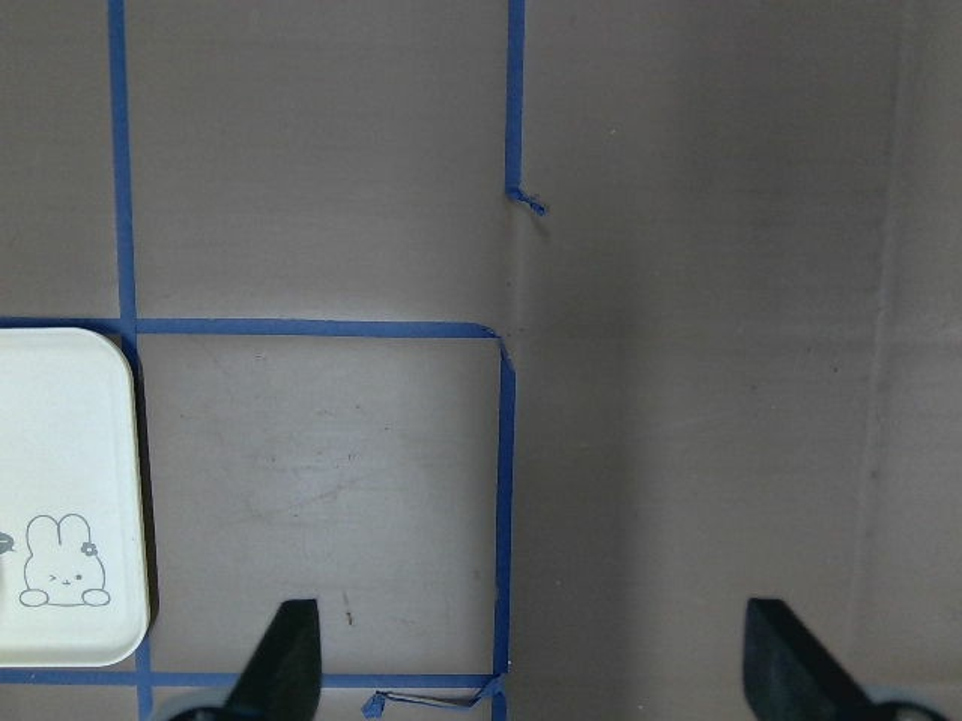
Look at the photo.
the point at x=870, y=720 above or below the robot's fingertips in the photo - Below.
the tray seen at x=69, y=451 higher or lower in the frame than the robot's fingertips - Higher.
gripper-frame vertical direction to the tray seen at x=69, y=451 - Down.
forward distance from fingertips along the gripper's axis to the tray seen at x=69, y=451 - 282mm.
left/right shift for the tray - Left by 281mm.
